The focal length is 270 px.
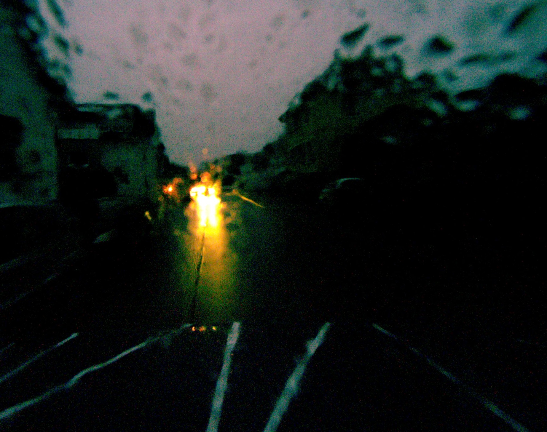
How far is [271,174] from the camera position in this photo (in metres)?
38.8

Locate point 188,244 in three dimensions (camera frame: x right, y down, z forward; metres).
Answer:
(-2.53, 0.84, 7.86)

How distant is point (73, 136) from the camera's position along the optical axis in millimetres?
21115

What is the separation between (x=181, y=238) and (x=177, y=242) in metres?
0.67

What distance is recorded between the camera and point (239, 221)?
38.0ft

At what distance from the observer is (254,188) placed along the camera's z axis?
3841cm

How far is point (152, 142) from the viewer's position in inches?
1015

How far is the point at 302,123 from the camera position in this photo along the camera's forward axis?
21.1m

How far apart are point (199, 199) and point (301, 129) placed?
1621 cm

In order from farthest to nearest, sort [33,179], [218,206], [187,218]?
[218,206]
[187,218]
[33,179]

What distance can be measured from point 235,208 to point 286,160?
12.3 m

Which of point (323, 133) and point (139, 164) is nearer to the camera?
point (323, 133)

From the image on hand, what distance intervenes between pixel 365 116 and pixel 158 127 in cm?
2282

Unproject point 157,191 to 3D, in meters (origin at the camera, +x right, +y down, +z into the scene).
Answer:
(-13.10, -2.75, 29.05)

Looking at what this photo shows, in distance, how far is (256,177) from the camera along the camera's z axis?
126 ft

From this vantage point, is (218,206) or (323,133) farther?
(218,206)

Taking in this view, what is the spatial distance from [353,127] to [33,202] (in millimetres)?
17514

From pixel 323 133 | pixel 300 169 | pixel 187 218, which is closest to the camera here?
pixel 187 218

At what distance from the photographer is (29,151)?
697 cm

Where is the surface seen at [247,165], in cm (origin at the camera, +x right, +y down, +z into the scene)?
(-677, -1283, 6799)

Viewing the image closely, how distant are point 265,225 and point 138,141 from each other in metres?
19.6

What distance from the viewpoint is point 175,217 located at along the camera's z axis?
15.3m

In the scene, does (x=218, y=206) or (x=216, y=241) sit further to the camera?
(x=218, y=206)
